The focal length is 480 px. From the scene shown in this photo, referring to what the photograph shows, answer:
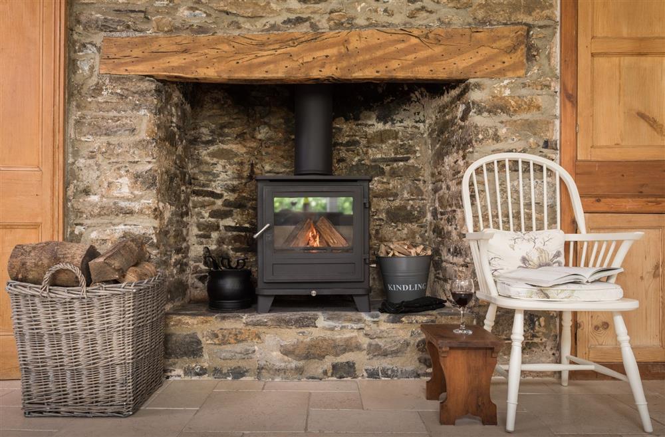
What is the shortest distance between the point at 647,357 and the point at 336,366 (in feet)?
5.67

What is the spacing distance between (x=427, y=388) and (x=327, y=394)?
49 cm

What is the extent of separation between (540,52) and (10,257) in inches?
113

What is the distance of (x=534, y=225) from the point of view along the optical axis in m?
2.58

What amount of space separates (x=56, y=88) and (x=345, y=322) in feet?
6.66

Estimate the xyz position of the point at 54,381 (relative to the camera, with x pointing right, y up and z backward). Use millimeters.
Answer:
(-1197, -702, -2061)

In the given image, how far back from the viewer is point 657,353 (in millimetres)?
2652

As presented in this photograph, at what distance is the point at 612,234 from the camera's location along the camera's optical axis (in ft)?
7.19

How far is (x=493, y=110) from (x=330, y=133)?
0.96 meters

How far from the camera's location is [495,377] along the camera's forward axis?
261cm

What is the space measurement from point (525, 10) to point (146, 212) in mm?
2404

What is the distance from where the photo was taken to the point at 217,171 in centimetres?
330

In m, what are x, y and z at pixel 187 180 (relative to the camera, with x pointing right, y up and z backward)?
(-0.97, 0.25, -3.20)

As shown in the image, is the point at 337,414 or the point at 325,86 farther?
the point at 325,86

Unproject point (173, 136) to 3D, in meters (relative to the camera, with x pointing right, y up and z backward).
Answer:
(-0.98, 0.51, -2.95)

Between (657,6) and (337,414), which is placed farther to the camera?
(657,6)

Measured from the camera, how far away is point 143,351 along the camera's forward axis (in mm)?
2236

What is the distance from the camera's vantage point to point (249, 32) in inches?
105

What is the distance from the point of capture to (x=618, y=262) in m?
2.17

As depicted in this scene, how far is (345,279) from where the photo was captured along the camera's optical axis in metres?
2.76

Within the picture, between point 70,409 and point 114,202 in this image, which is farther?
point 114,202
